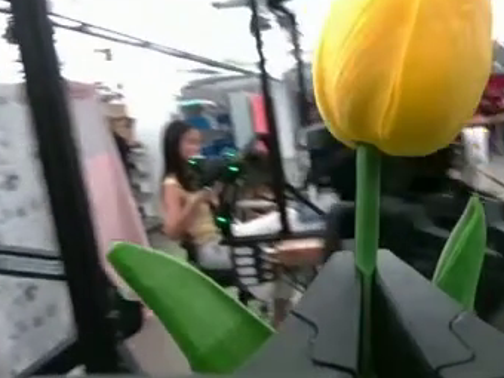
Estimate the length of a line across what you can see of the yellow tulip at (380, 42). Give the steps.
True size ≈ 3.3 cm
Endpoints: (318, 41), (491, 44)
Size in the image = √((491 - 318)² + (44 - 41)²) = 173 px
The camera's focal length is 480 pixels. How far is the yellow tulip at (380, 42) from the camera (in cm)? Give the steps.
Depth = focal length × true size / size in the image = 480 × 3.3 / 173 = 9.2 cm
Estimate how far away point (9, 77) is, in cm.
292.0
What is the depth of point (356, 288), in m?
0.09
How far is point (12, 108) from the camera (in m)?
2.80
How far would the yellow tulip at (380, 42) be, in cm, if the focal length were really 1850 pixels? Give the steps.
Depth = focal length × true size / size in the image = 1850 × 3.3 / 173 = 35.3 cm
